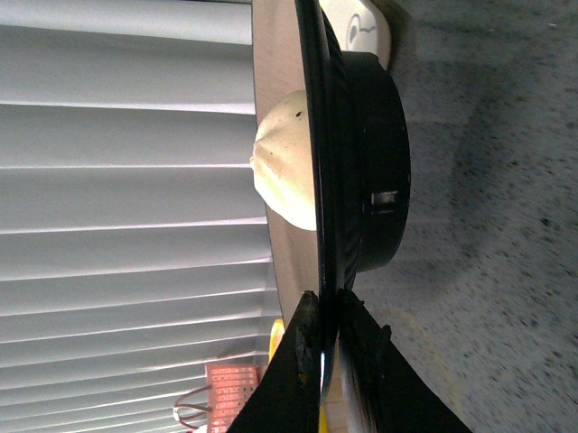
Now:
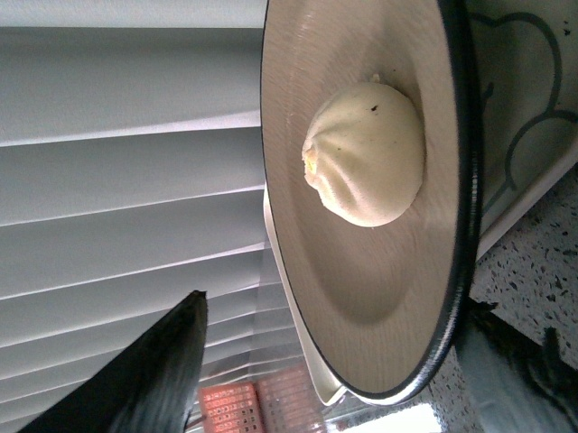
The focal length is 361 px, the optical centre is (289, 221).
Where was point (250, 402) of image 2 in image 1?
[251, 381]
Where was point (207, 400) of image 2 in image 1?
[213, 373]
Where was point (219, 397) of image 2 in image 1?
[224, 372]
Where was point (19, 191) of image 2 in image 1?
[114, 144]
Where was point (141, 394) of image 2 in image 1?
on the gripper
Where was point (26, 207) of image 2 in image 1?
[116, 156]
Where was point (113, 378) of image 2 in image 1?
on the gripper
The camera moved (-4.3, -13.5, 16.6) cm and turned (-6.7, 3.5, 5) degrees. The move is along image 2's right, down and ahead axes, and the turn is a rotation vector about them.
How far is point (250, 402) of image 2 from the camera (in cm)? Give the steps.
Same point in image 1: (251, 381)
Lens distortion: small
With the camera's turn undone = (251, 381) rotated by (6.7, -3.5, -5) degrees = (243, 337)
Parallax in y = 337 - 402 = -65 px
Pixels from centre = 337 - 221 = 116 px
Depth = (focal length · move down - pixels from centre · move ahead) / parallax = (361 · (-13.5) - 116 · 16.6) / (-65) = (-4873.5 - 1925.6) / (-65) = -6799.1 / (-65) = 104.6 cm
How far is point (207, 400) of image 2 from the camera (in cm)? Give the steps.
Same point in image 1: (213, 373)
Lens distortion: small
With the camera's turn undone = (213, 373) rotated by (6.7, -3.5, -5) degrees = (205, 334)
Parallax in y = 334 - 400 = -66 px
Pixels from centre = 334 - 221 = 113 px
Depth = (focal length · move down - pixels from centre · move ahead) / parallax = (361 · (-13.5) - 113 · 16.6) / (-66) = (-4873.5 - 1875.8) / (-66) = -6749.3 / (-66) = 102.3 cm
